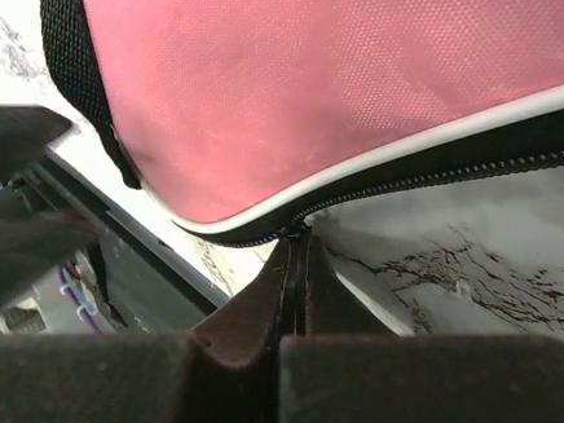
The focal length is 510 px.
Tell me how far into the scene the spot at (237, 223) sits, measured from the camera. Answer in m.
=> 0.136m
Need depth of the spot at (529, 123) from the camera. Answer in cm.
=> 7.3cm
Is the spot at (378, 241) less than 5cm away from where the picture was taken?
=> no
